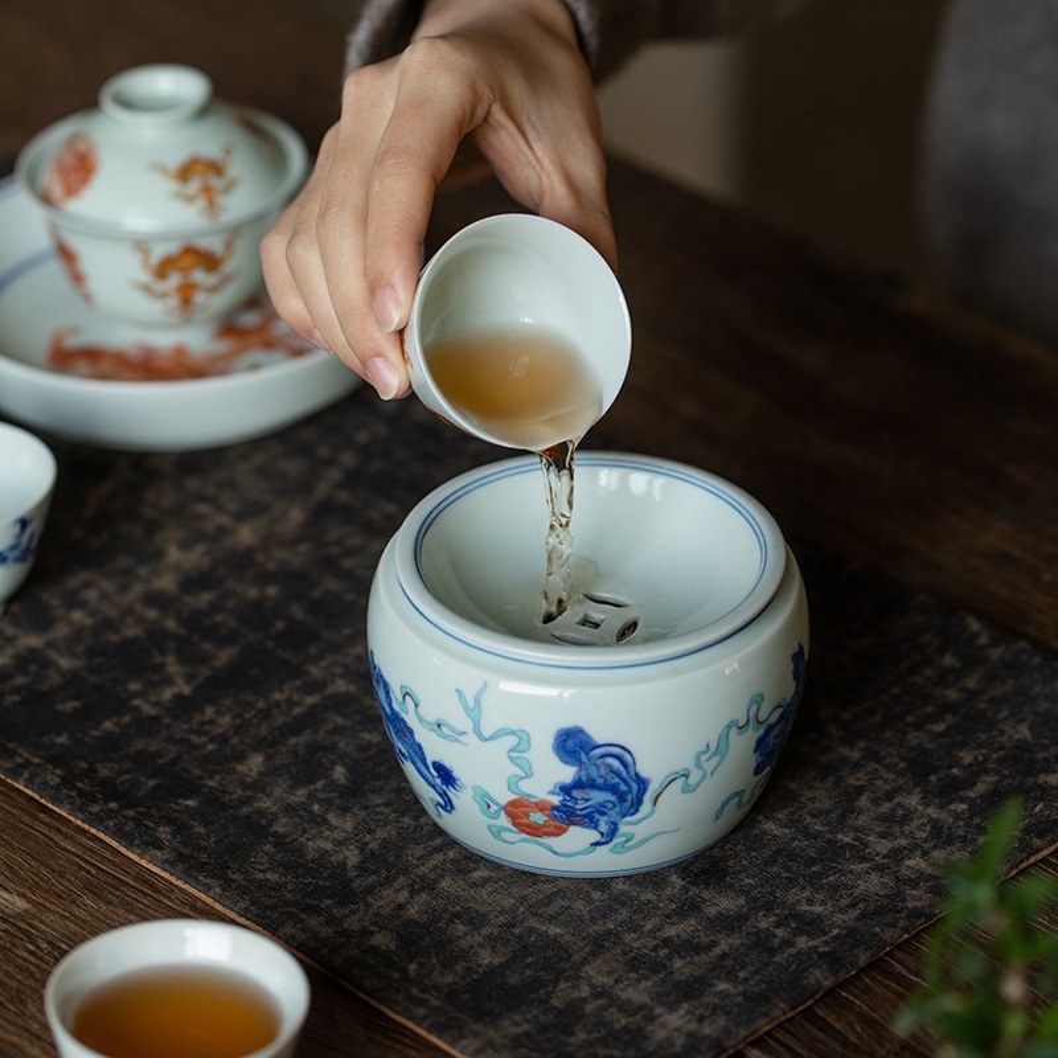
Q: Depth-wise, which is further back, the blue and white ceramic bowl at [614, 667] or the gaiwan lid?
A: gaiwan lid
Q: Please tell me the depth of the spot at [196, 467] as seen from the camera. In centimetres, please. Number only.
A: 83.2
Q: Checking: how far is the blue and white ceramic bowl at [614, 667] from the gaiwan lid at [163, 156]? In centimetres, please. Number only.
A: 35.5
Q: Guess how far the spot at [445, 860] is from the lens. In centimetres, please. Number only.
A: 64.3
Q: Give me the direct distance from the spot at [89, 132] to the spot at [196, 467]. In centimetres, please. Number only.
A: 14.3
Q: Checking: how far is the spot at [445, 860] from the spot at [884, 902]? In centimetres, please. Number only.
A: 12.5
